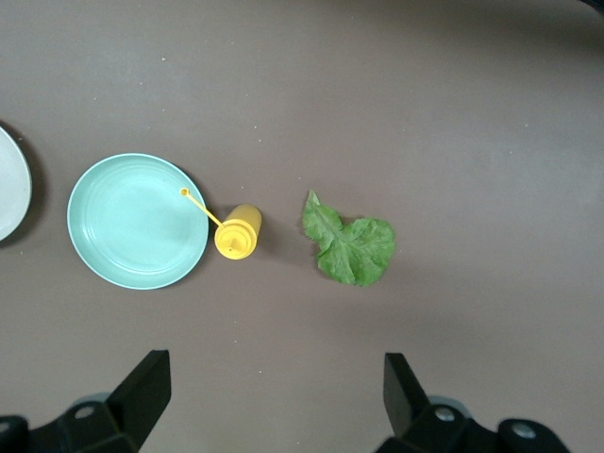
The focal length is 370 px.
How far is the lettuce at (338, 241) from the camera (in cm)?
58.5
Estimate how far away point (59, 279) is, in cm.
55.6
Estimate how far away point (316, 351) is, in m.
0.602
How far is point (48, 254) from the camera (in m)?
0.548
